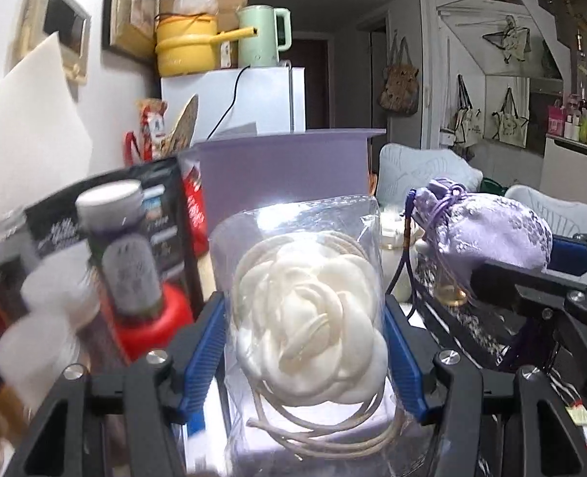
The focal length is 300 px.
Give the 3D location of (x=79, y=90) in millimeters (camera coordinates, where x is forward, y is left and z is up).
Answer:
(426, 429, 285)

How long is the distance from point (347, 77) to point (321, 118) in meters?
0.70

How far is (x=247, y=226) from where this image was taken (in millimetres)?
132

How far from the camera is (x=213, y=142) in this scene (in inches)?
12.62

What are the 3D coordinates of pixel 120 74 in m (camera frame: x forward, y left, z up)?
(0.637, 0.487, 0.449)

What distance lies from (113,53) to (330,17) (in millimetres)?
2790

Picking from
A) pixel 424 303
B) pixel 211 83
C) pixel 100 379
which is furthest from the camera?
pixel 211 83

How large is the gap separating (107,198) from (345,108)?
3639 millimetres

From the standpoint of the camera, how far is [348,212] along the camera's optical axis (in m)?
0.14

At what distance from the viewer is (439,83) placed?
5.447 feet

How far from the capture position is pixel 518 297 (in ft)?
0.29

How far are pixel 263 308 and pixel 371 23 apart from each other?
3.10m

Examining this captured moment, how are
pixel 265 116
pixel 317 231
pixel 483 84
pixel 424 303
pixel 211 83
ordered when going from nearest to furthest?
pixel 317 231, pixel 424 303, pixel 211 83, pixel 265 116, pixel 483 84

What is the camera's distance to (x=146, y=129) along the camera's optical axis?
2.230ft

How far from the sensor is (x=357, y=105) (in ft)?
10.29

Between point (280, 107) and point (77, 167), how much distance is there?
0.74m

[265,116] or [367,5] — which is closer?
[265,116]

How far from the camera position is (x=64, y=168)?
1.144ft

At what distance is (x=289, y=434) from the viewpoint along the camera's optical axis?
8.5 centimetres

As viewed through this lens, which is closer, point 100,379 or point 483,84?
point 100,379

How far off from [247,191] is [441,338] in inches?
13.96

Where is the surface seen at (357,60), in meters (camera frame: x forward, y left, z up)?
(2.892, -0.725, 2.008)
